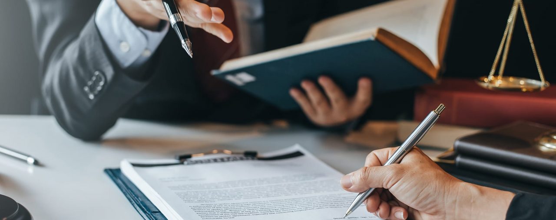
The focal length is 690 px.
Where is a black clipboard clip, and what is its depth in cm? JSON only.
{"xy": [214, 152], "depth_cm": 76.7}
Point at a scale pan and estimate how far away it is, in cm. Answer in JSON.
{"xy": [512, 84], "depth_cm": 76.6}
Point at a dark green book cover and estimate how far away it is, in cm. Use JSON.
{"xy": [329, 65], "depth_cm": 79.0}
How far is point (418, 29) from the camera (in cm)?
87.7
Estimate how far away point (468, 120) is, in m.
0.850
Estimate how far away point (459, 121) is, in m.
0.854
